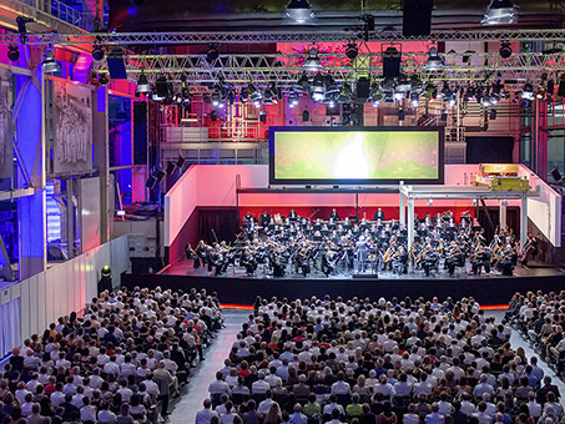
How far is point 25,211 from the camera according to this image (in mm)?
22271

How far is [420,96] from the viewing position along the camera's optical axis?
28.3m

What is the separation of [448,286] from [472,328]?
25.0 feet

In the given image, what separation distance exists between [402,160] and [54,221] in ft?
36.7

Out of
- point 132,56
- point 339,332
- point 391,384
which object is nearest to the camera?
point 391,384

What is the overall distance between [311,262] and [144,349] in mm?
10925

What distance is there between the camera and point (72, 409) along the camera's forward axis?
11.9 meters

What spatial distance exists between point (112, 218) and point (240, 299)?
18.8 ft

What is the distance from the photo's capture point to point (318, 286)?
2379 cm

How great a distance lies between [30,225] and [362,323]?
918 cm

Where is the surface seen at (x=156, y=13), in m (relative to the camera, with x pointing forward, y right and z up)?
(19.33, -2.55, 4.04)

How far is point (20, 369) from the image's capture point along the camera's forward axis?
14.0 meters

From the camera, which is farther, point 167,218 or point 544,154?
point 544,154

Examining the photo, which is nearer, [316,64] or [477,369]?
[477,369]

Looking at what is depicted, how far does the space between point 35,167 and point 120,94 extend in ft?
28.3

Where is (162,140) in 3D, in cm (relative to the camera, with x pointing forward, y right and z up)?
(3636, -458, 274)

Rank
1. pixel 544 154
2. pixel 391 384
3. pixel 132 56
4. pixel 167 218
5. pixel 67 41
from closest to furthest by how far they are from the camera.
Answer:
pixel 391 384
pixel 67 41
pixel 132 56
pixel 167 218
pixel 544 154

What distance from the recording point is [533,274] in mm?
24572

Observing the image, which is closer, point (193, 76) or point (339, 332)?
point (339, 332)

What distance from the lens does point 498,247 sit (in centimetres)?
2552

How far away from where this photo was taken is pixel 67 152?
24.1 metres

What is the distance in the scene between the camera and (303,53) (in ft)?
78.6

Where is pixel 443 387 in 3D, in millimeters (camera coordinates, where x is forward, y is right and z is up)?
(12621, 2176, -2370)
